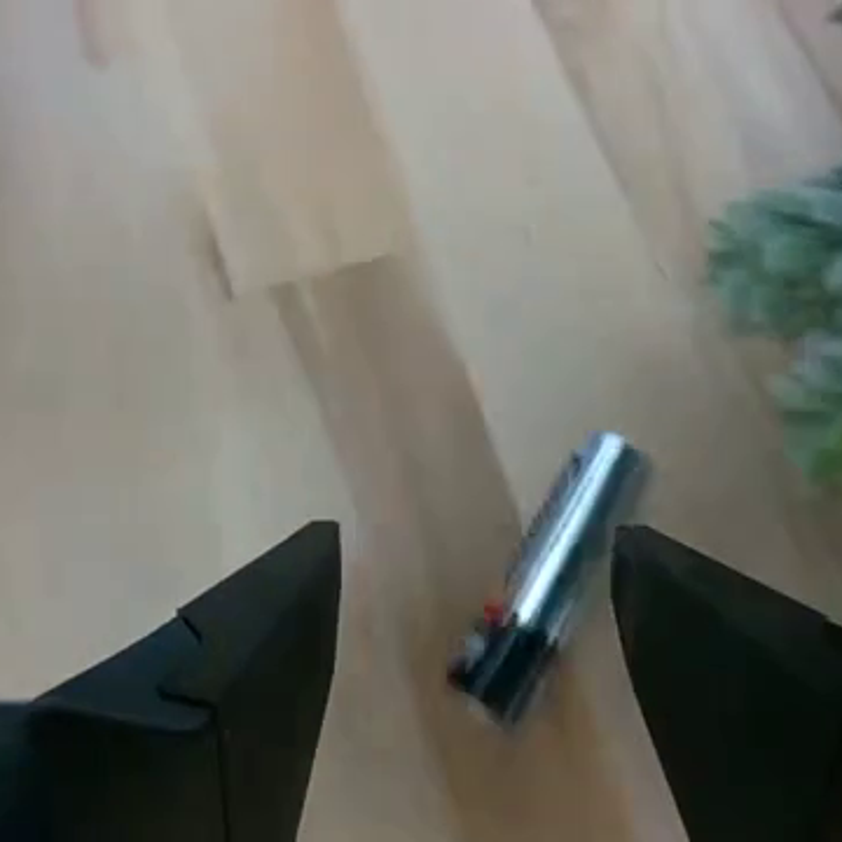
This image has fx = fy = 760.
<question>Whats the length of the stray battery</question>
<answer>It measures roughly 5.3 cm.</answer>
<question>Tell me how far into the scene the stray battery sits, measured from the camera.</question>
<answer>Roughly 12.5 cm from the viewpoint.</answer>
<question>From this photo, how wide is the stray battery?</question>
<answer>Somewhere near 1.3 cm.</answer>
